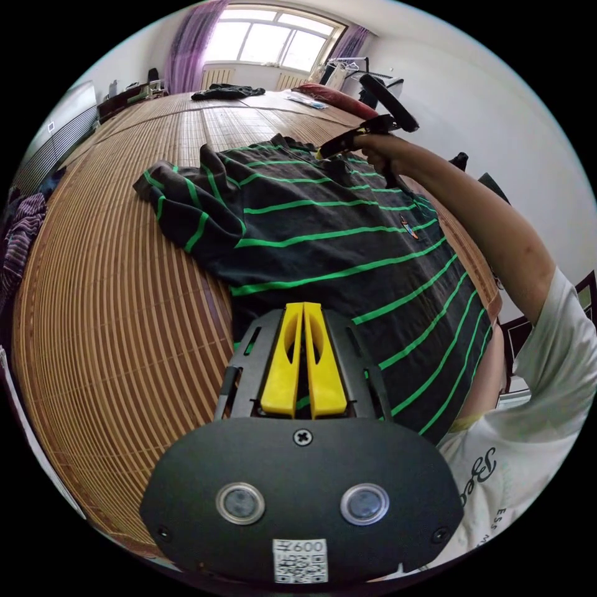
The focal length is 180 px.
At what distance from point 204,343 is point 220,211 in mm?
182

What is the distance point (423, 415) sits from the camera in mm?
225

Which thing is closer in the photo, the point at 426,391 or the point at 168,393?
the point at 168,393

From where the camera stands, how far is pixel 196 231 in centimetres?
20.5

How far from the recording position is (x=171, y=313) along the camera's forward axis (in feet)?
0.589

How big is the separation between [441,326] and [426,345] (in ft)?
0.276

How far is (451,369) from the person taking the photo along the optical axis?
277 mm

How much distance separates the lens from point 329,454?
42 millimetres

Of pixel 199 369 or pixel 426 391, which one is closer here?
pixel 199 369

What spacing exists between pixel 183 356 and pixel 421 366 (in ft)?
1.170

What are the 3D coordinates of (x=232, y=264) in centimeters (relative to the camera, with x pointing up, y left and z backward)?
(5.3, 9.1, -21.8)

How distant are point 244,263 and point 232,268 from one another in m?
0.018

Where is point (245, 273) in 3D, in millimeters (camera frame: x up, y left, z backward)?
(42, 74, -221)

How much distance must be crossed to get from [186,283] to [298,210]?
0.219m

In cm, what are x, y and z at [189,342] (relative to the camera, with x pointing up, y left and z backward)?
(-4.3, 13.0, -17.7)

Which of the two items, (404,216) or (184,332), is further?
(404,216)

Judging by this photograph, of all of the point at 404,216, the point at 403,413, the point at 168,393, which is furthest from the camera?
the point at 404,216

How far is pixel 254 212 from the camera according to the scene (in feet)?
0.868

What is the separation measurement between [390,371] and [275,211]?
1.039ft

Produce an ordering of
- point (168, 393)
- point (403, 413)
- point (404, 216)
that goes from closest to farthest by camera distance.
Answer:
point (168, 393)
point (403, 413)
point (404, 216)

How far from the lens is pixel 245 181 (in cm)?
27.8

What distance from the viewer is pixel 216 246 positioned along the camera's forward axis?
215mm

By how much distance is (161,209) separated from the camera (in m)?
0.176
